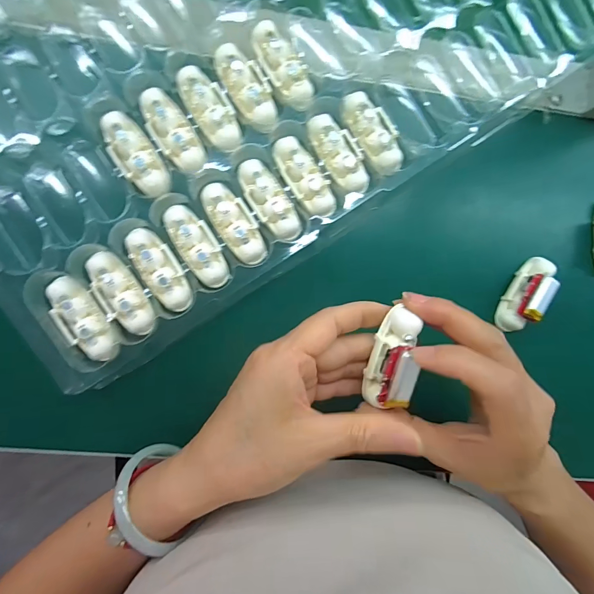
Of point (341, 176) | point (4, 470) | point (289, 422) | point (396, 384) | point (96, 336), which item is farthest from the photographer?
point (4, 470)

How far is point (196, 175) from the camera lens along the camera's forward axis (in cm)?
25.1

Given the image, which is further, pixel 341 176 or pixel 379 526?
pixel 341 176

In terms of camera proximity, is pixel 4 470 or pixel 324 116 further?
pixel 4 470

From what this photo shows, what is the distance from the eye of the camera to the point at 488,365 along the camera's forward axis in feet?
0.53

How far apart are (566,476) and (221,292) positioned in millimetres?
271

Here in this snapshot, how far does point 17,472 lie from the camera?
1.16 metres

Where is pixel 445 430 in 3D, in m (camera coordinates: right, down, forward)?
(0.085, 0.076, 0.200)

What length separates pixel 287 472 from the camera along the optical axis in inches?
6.67

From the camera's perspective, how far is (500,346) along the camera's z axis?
0.18 metres

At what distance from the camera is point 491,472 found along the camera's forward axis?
0.636ft

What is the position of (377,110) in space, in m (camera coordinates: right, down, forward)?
(0.060, -0.139, 0.259)

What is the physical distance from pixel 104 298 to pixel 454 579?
265 millimetres

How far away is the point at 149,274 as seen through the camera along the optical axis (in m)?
0.25

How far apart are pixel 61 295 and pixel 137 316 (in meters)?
0.05

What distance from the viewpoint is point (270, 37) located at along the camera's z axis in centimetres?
24.5

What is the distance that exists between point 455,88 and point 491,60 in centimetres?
3.3

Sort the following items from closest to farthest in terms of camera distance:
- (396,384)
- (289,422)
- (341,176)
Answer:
(289,422) < (396,384) < (341,176)

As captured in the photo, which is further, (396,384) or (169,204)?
(169,204)

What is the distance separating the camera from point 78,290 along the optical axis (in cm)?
24.2

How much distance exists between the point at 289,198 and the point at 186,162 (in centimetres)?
7.7

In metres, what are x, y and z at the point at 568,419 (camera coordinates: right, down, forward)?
(0.386, 0.175, 0.497)

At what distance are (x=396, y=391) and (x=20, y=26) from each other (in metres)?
0.34
